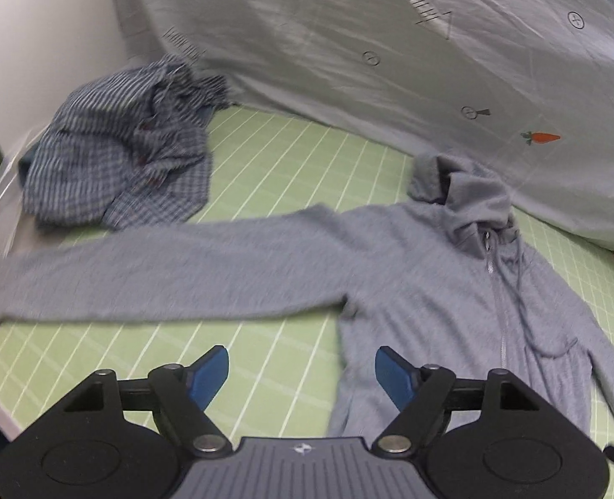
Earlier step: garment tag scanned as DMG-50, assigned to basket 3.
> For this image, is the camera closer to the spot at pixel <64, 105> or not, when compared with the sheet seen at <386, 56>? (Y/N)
Y.
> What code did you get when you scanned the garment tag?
DMG-50
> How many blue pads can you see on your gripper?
Two
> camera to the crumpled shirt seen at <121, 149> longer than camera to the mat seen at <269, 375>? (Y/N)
Y.
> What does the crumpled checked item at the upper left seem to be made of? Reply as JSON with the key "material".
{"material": "fabric"}
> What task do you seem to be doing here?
Folding clothes
